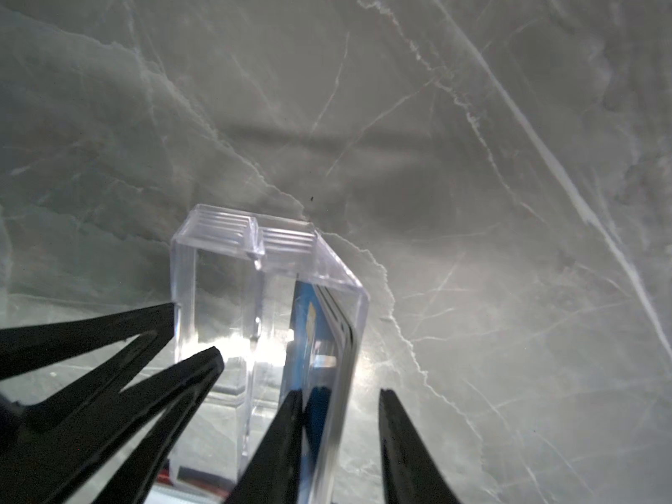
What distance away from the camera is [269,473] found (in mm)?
63

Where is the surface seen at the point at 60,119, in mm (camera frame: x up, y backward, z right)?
(57, -130, -126)

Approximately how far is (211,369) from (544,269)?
16.0 cm

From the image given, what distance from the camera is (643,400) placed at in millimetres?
158

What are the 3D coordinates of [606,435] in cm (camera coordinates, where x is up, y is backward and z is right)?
(-9.9, -16.5, 15.6)

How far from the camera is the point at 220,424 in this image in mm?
172

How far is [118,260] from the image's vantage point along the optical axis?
0.481ft

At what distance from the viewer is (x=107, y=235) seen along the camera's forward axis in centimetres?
14.3

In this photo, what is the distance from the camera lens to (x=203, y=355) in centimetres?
11.4

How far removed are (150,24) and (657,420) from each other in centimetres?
32.0

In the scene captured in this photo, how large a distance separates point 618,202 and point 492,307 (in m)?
0.07

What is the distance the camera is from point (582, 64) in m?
0.12

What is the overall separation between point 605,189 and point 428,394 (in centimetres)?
12.9

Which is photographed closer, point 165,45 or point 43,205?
point 165,45

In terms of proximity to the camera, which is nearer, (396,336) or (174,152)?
(174,152)

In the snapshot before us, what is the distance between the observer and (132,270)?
0.485 ft

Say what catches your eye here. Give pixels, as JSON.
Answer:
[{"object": "dark card", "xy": [343, 322]}, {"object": "blue card", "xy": [305, 313]}, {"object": "holder", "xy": [223, 244]}]

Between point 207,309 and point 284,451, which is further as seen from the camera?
point 207,309
